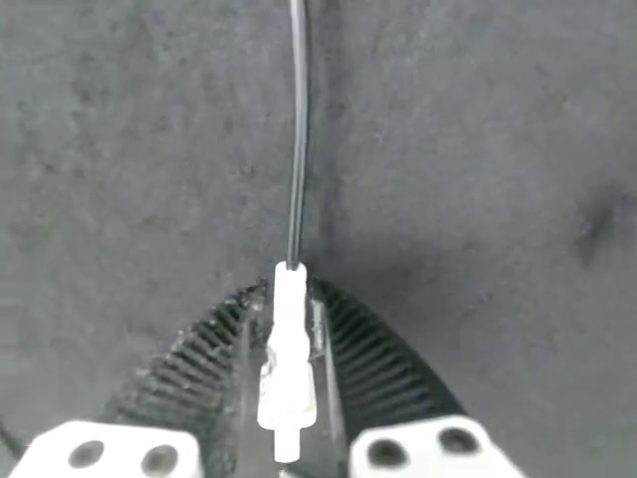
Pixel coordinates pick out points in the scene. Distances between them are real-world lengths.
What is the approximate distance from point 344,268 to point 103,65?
77 mm

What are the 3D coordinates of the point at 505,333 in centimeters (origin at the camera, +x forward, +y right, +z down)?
(13.4, 5.7, 3.0)

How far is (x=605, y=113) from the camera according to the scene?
103 millimetres

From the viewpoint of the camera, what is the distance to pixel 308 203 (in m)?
0.116

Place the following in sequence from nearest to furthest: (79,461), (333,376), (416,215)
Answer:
(79,461) < (333,376) < (416,215)

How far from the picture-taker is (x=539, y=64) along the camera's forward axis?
9.8cm

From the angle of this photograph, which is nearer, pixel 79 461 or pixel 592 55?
pixel 79 461

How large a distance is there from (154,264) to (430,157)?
0.260 feet

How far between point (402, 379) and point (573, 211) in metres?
0.064

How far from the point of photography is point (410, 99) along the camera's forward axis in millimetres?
103

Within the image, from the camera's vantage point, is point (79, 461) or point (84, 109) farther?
point (84, 109)

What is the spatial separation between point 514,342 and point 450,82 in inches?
3.16

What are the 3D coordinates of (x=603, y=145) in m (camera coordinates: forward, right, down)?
(0.106, 0.068, -0.020)

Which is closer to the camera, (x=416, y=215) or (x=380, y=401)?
(x=380, y=401)

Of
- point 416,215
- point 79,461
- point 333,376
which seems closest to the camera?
point 79,461

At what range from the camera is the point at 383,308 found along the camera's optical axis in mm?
131

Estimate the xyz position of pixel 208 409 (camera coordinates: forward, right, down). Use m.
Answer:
(0.086, -0.020, 0.034)

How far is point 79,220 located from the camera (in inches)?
4.75

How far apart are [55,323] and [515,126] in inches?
5.47

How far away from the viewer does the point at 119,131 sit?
0.357 ft

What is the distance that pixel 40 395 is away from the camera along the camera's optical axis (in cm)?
15.3

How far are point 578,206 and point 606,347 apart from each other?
50 mm

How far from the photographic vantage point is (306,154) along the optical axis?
0.348 ft
